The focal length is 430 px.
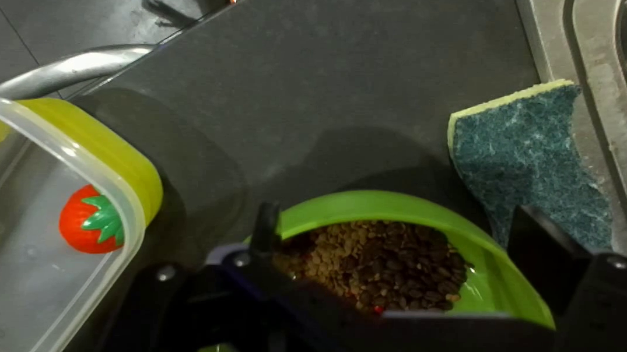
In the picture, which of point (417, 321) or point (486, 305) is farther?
point (486, 305)

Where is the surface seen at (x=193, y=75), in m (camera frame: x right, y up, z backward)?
(-0.072, 0.060, -0.257)

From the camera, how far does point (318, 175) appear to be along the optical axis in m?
0.271

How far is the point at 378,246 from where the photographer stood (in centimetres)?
26.1

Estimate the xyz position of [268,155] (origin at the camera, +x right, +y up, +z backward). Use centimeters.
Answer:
(-2.9, 1.3, -26.9)

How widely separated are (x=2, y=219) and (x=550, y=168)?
35.4 cm

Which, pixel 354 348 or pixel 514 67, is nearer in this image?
pixel 354 348

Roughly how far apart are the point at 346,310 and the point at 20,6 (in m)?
1.325

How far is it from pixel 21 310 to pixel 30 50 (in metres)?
1.043

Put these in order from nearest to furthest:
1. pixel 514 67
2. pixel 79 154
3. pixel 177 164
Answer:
pixel 79 154
pixel 514 67
pixel 177 164

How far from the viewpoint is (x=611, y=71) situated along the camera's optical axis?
24.3cm

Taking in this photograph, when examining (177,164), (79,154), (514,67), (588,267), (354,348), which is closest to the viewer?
(354,348)

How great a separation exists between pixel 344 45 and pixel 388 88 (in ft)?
0.117

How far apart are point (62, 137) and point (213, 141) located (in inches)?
3.28

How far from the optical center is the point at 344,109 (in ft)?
0.845

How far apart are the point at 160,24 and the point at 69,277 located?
92.8cm

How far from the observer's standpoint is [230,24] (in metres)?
0.247

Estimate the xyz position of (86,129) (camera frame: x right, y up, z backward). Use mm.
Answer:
(-126, 26, -239)

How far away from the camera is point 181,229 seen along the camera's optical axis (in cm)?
28.9

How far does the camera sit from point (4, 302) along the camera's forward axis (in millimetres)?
315

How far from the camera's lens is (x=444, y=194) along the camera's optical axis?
271 mm

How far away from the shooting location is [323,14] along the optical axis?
9.52 inches

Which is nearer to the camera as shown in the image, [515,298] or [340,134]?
[515,298]
